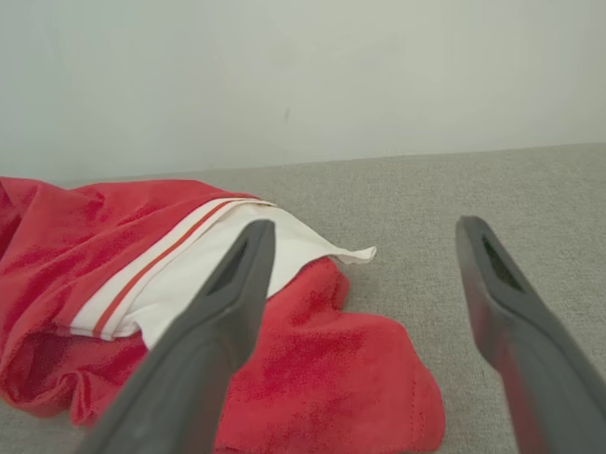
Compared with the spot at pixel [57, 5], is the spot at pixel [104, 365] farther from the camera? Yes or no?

no

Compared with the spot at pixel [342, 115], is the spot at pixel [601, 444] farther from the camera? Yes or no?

no

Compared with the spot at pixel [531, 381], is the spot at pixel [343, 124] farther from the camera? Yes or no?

yes

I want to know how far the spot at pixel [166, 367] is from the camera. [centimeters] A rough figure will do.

8 centimeters

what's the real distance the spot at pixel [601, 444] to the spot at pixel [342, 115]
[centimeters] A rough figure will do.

56 centimeters

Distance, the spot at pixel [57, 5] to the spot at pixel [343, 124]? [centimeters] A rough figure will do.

37 centimeters

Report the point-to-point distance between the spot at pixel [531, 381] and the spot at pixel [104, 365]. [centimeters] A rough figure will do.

22 centimeters

